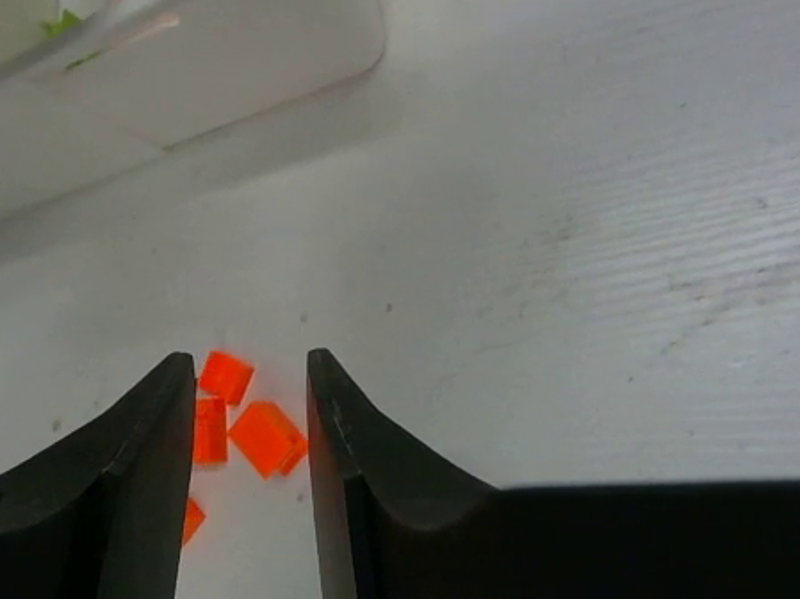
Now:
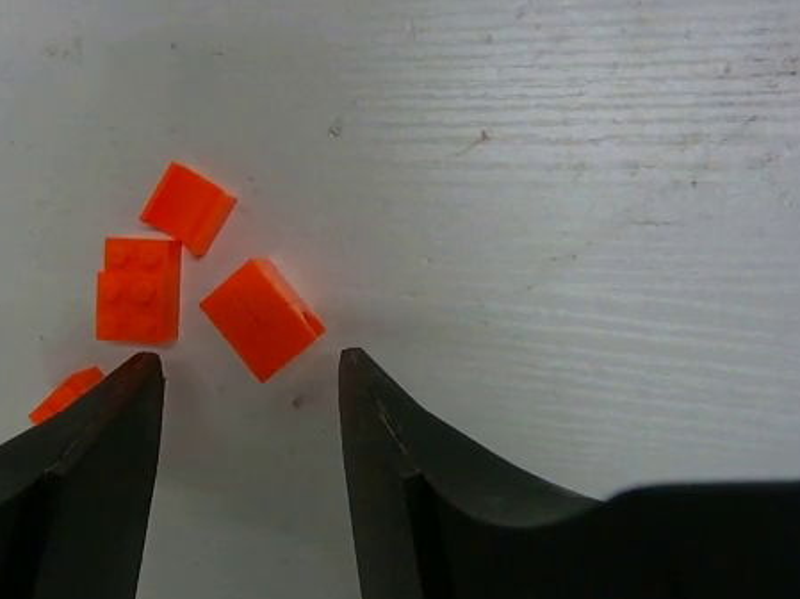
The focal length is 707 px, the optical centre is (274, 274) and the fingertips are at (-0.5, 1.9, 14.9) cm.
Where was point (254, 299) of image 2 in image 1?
[256, 425]
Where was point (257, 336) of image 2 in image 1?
[259, 448]
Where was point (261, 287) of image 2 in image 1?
[260, 417]
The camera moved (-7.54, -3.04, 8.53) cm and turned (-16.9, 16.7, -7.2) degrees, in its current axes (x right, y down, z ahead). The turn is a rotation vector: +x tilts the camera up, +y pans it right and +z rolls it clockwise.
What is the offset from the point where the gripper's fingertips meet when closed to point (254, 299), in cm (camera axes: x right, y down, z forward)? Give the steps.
Same point in image 1: (256, 425)
Lens distortion: small
Without the rotation = (256, 425) rotated by (16.9, -16.7, 7.2) degrees = (37, 198)
Shift in x = 37 − 254 = -217 px
Pixels from centre = 37 − 274 = -237 px
Depth = (focal length × move right − pixels from centre × move ahead) ÷ shift = (707 × (-7.54) − (-237) × 8.53) ÷ (-217) = (-5330.78 − (-2021.61)) ÷ (-217) = -3309.17 ÷ (-217) = 15.2 cm
Right of the camera = (x − centre x) × depth ÷ focal length = (254 − 274) × 15.2 ÷ 707 = -0.4 cm
Down from the camera = (y − centre y) × depth ÷ focal length = (299 − 274) × 15.2 ÷ 707 = 0.5 cm
From the fingertips = (right, down, depth) − fingertips = (-0.4, 0.5, 15.2) − (-0.5, 1.9, 14.9) = (0.1, -1.4, 0.3) cm
Would the fingertips close on that exact spot? maybe
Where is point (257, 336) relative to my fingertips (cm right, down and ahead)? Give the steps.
Same point in image 1: (259, 448)
Lens distortion: small
Without the rotation = (259, 448) rotated by (16.9, -16.7, 7.2) degrees = (38, 222)
Shift in x = 38 − 257 = -219 px
Pixels from centre = 38 − 274 = -236 px
Depth = (focal length × move right − pixels from centre × move ahead) ÷ shift = (707 × (-7.54) − (-236) × 8.53) ÷ (-219) = (-5330.78 − (-2013.08)) ÷ (-219) = -3317.7 ÷ (-219) = 15.1 cm
Right of the camera = (x − centre x) × depth ÷ focal length = (257 − 274) × 15.1 ÷ 707 = -0.4 cm
Down from the camera = (y − centre y) × depth ÷ focal length = (336 − 274) × 15.1 ÷ 707 = 1.3 cm
From the fingertips = (right, down, depth) − fingertips = (-0.4, 1.3, 15.1) − (-0.5, 1.9, 14.9) = (0.1, -0.6, 0.2) cm
Would the fingertips close on that exact spot? maybe
